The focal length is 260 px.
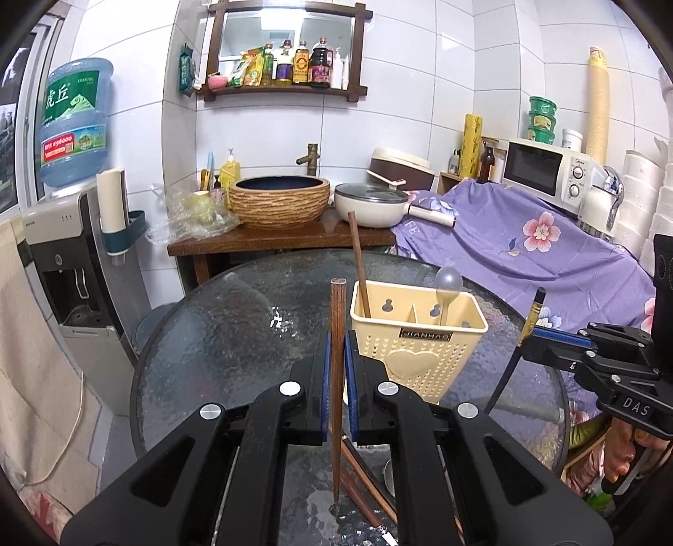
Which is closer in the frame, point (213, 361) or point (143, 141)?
point (213, 361)

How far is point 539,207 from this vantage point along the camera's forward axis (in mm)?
754

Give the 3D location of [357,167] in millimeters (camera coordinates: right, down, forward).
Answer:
(106, -514, 1211)

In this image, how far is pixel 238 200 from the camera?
803mm

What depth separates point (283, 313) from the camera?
480 mm

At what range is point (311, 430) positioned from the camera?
6.6 cm

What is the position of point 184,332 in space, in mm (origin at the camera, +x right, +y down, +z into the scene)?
(-272, 109, 400)

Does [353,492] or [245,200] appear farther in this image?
[245,200]

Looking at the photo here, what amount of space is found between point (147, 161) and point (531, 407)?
113.4 cm

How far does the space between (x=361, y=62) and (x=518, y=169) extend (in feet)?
2.907

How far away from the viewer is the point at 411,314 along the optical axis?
0.297 metres

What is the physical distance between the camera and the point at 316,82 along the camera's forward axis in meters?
0.869

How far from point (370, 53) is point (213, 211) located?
1.047 meters

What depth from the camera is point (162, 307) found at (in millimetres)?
843

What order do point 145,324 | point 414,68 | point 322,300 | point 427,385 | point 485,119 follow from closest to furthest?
1. point 427,385
2. point 322,300
3. point 145,324
4. point 414,68
5. point 485,119

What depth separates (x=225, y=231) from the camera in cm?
81.8

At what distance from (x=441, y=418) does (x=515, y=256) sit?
94.8 cm

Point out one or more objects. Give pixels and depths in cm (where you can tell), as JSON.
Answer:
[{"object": "woven basin", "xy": [280, 202], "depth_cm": 78.3}, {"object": "pan", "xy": [372, 206], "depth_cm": 84.8}, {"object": "round glass table", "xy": [236, 336]}, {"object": "purple flowered cloth", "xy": [526, 252], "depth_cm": 76.0}, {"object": "brown wooden chopstick", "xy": [337, 319], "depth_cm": 11.9}, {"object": "metal spoon", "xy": [447, 286], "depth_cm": 27.8}]
